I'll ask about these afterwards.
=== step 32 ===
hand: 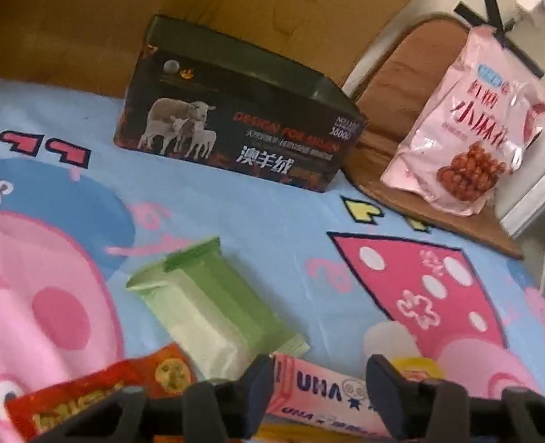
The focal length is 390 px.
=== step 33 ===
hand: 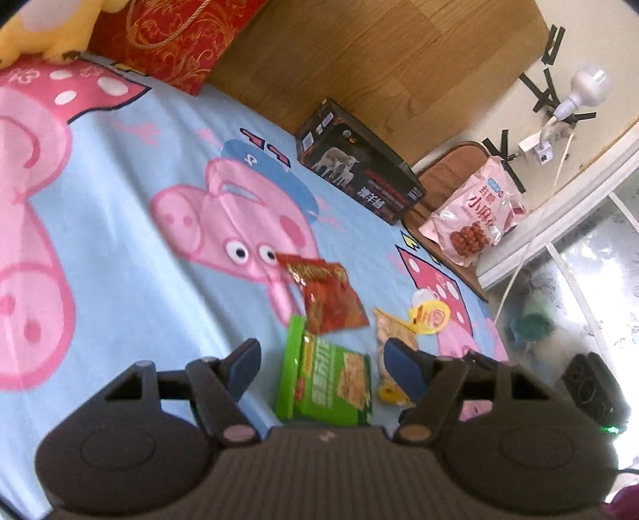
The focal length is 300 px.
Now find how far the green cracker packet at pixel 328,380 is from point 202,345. Roughly 77 mm
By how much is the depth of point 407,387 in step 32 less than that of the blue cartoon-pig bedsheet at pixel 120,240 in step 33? 41 mm
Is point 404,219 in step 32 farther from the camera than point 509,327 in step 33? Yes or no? No
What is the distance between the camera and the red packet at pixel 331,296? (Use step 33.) Roughly 247 mm
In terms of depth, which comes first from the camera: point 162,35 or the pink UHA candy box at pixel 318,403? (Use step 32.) The pink UHA candy box at pixel 318,403
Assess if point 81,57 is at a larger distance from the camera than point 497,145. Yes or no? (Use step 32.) No
